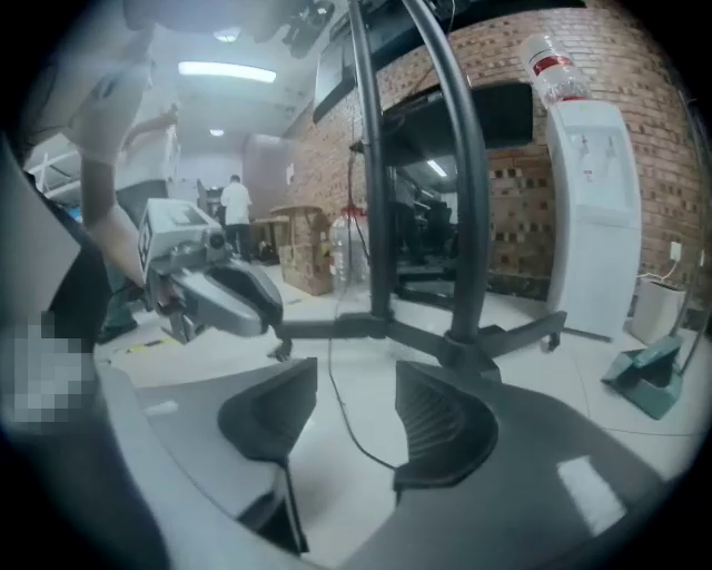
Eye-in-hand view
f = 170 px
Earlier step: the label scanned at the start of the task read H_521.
1. Can you tell how far point (315, 226) is from the camera (centimeters)?
Somewhere near 196.0 centimeters.
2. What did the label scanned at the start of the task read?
H_521
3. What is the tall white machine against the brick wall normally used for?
It is normally used for dispensing drinking water.
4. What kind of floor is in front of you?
It is a pale, smooth tiled floor indoors.
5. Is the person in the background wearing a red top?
No, it's white.
